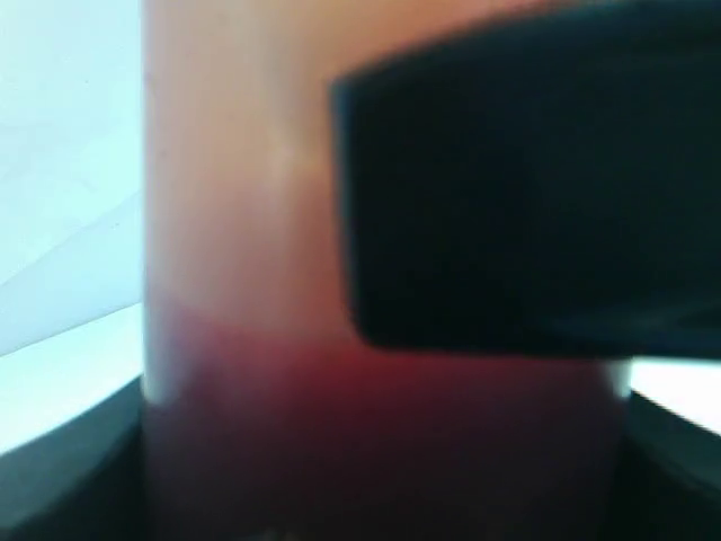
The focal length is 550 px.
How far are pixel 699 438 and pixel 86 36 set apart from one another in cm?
41.2

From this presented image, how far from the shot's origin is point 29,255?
1.304 feet

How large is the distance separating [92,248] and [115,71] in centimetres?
13.4

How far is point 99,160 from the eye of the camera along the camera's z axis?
412 millimetres

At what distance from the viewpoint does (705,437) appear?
80 mm

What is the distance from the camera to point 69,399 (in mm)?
356

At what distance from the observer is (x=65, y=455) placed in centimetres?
7.6

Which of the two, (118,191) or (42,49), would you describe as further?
(118,191)

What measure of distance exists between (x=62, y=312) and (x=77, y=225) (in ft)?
0.227

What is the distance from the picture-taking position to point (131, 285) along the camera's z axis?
1.521 feet

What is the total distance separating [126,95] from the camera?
410 mm

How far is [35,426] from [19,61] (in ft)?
0.738

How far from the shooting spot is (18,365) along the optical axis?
392 millimetres

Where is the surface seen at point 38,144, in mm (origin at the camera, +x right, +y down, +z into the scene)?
(-215, -68, 378)

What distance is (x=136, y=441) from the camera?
8.4 centimetres

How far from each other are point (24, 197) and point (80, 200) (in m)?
0.037

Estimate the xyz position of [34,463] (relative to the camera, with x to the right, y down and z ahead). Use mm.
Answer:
(-42, 29, 73)

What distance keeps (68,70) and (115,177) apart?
0.083 metres

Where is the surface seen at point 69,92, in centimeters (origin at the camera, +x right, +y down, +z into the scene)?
(-19.7, -10.4, 38.1)
